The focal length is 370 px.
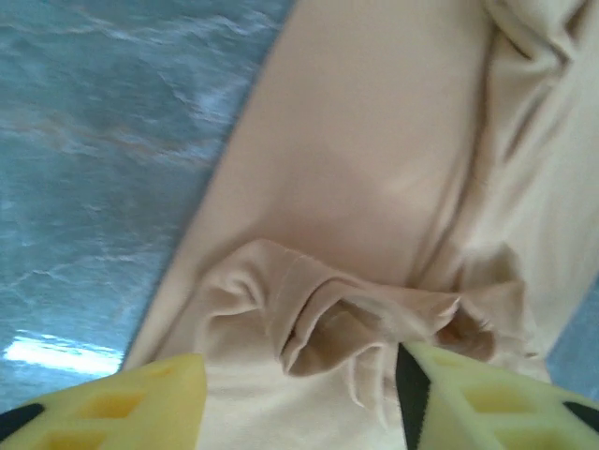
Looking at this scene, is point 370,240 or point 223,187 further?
point 370,240

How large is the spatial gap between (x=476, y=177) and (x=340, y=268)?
7.4 centimetres

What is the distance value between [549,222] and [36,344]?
0.758ft

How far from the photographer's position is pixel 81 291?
0.381 ft

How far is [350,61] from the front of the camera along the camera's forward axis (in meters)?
0.126

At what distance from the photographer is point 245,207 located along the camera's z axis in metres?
0.128

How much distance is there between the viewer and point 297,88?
12.2 cm

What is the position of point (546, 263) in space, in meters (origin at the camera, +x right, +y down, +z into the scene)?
(0.137, 0.021, 0.199)

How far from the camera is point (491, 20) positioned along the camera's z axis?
0.464 feet

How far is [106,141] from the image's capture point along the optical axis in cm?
10.6

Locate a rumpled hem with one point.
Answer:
(318, 314)

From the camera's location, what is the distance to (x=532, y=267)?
0.196m

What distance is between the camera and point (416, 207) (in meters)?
0.155

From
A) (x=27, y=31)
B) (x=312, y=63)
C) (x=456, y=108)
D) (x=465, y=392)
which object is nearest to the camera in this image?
(x=465, y=392)

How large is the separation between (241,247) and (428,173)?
0.082 m

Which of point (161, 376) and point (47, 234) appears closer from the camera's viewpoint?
point (161, 376)

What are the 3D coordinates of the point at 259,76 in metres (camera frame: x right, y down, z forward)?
(-0.011, -0.047, 0.117)

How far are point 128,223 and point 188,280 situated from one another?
0.028 meters
